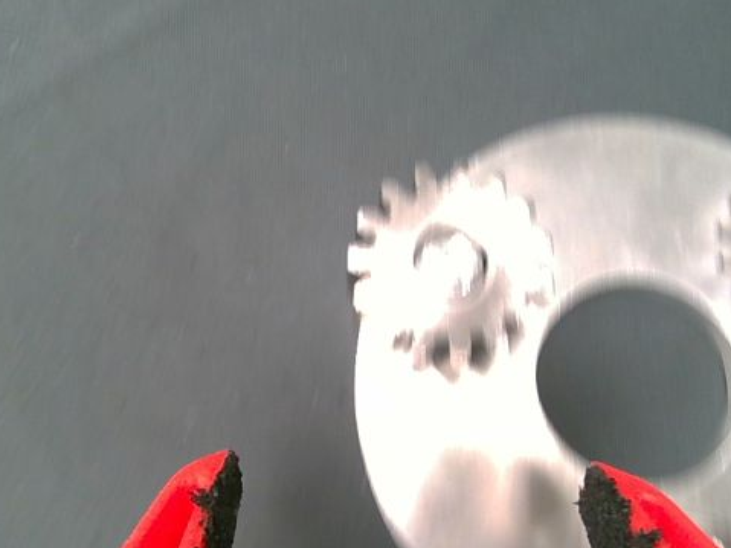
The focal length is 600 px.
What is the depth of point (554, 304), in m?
0.143
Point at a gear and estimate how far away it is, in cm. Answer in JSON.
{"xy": [449, 263], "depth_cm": 12.1}
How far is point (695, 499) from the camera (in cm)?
13.4
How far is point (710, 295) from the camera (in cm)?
14.3
